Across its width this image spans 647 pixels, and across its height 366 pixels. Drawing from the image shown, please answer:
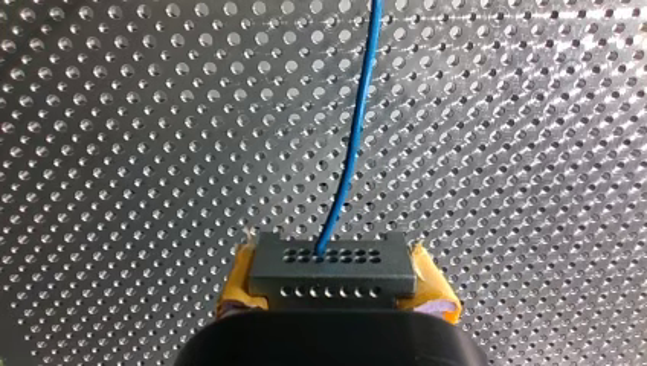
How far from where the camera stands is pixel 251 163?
0.378 m

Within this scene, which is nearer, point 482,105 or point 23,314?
point 482,105

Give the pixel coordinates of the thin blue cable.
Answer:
[351,153]

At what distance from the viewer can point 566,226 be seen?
16.23 inches

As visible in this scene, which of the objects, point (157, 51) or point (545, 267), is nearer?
point (157, 51)

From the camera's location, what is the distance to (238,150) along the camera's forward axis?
0.369m

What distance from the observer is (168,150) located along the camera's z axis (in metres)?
0.369

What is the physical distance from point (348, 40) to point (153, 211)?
214mm

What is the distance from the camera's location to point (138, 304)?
1.426ft

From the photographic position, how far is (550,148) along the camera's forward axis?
378mm

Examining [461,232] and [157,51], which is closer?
[157,51]

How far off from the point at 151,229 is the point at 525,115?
32.4 centimetres

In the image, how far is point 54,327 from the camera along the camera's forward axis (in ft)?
1.472

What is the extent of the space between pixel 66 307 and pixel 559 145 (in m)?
0.461

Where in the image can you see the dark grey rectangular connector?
[331,266]

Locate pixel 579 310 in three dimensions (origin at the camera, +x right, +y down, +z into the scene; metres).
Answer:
(0.251, 0.113, 0.456)

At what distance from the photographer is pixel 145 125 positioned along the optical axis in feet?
1.172

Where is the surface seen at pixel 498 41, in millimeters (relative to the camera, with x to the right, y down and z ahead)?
(127, -113, 339)

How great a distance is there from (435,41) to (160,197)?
9.88 inches
